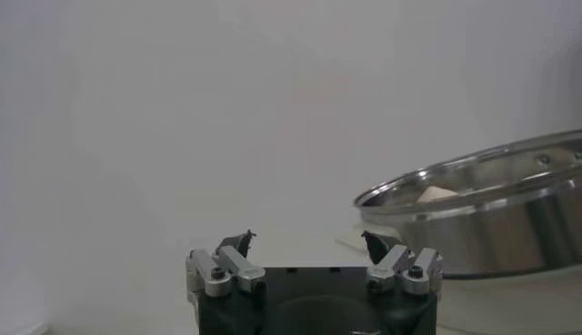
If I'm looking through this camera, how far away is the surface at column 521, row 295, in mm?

Approx. 241 millimetres

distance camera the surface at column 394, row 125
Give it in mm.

Approx. 723 millimetres

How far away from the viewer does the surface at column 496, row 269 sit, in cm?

Approx. 24.2 centimetres

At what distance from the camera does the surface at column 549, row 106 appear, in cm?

Approx. 82.9 centimetres

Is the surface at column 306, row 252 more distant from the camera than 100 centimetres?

No

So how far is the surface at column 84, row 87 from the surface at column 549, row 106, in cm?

Approx. 114.8 centimetres

